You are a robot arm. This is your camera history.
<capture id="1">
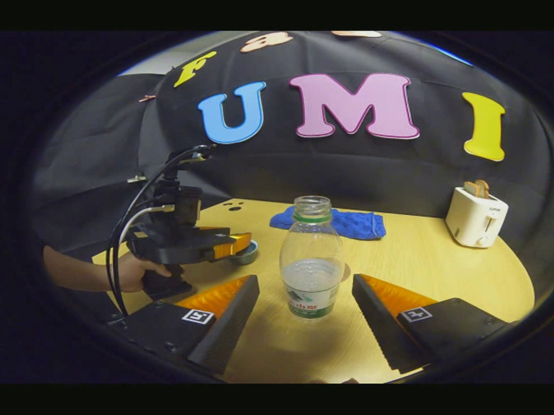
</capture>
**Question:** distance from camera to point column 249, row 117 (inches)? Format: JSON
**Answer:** {"value_in": 25.6}

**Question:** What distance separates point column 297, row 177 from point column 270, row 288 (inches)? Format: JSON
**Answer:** {"value_in": 19.9}

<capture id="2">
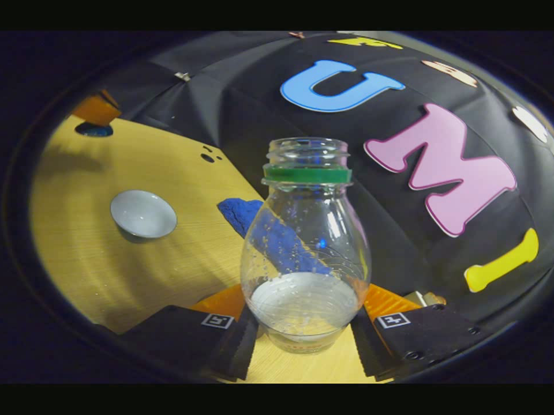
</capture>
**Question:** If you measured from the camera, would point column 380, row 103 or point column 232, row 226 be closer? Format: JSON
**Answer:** {"value": "point column 232, row 226"}

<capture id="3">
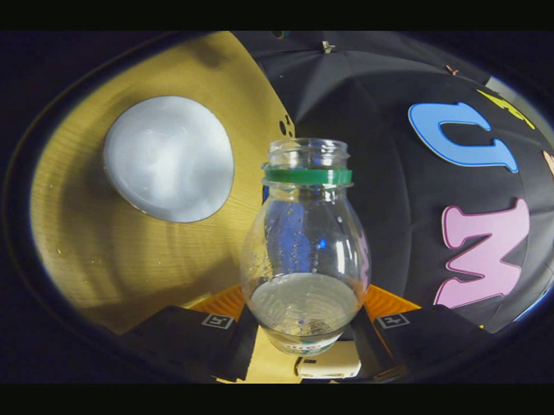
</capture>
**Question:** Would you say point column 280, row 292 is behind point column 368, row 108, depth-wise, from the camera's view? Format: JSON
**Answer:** {"value": false}

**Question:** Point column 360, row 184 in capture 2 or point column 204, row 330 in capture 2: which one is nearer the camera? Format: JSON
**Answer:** {"value": "point column 204, row 330 in capture 2"}

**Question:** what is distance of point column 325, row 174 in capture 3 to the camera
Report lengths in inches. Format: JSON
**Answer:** {"value_in": 2.9}

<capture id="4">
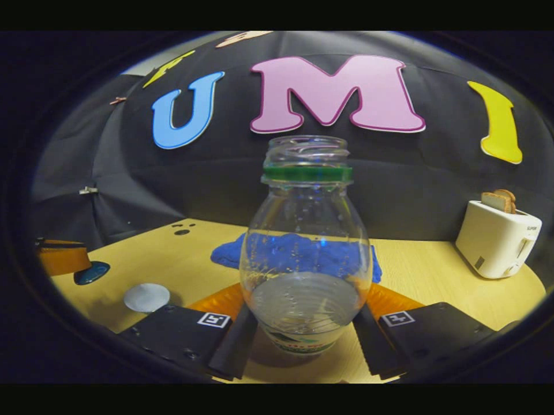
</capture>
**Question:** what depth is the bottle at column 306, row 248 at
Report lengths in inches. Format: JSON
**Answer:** {"value_in": 2.9}

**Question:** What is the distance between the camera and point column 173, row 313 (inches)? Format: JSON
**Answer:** {"value_in": 2.8}

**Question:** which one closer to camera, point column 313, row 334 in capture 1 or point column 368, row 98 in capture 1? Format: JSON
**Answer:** {"value": "point column 313, row 334 in capture 1"}

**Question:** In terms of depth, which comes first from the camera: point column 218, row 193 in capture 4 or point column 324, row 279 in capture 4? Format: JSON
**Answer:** {"value": "point column 324, row 279 in capture 4"}

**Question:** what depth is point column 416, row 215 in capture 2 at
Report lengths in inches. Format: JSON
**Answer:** {"value_in": 15.3}

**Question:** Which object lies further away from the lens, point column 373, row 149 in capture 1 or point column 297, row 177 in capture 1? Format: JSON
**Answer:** {"value": "point column 297, row 177 in capture 1"}

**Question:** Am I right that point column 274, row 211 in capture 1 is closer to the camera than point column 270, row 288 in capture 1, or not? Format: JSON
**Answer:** {"value": false}

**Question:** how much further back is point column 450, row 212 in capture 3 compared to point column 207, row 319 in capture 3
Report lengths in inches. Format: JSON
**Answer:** {"value_in": 9.5}

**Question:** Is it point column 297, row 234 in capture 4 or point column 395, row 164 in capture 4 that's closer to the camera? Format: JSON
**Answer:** {"value": "point column 297, row 234 in capture 4"}

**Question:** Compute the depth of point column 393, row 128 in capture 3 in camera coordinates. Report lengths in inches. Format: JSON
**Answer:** {"value_in": 18.0}

